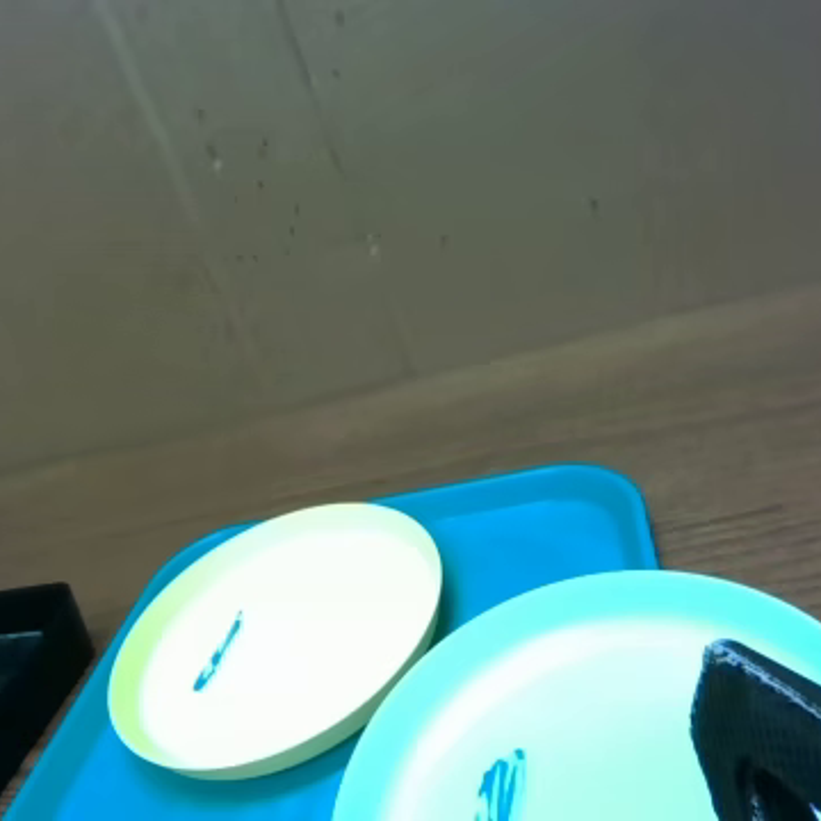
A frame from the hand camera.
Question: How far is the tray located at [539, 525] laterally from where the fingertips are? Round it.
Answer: 4 inches to the right

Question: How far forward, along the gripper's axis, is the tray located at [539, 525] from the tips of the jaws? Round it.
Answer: 10 inches

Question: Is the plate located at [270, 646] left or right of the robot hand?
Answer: left

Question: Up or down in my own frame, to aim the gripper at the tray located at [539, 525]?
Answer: down

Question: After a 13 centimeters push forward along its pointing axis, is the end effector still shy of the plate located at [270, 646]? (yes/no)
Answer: yes

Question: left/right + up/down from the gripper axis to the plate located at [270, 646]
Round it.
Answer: 1 inch to the left, 8 inches down

